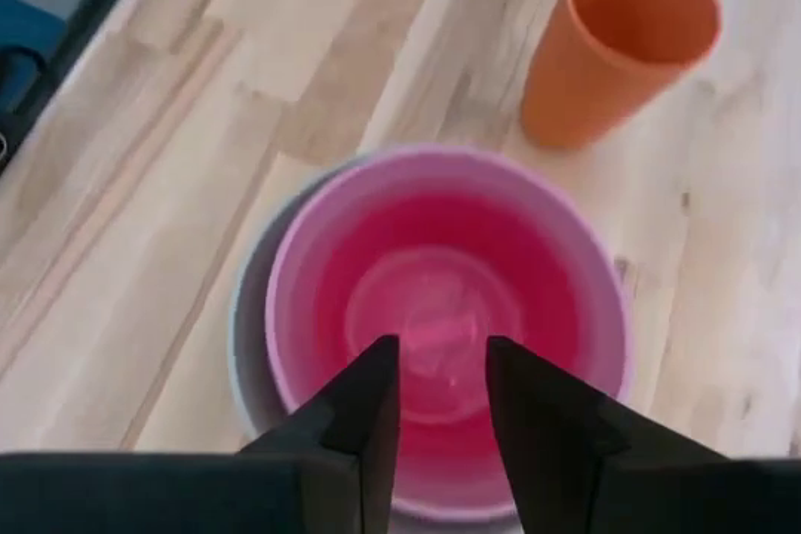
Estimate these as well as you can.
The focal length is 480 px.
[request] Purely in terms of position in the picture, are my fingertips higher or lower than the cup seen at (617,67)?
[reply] lower
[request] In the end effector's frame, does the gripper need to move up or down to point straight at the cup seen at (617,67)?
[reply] up
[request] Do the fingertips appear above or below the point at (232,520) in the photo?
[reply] above
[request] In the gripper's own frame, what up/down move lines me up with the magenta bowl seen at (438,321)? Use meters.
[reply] 0.059 m down
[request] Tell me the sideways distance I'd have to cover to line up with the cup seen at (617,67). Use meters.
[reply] 0.092 m to the right
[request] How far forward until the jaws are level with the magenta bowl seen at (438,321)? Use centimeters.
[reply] 13.4 cm
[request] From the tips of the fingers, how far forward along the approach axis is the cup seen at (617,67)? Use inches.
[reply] 5.8 in
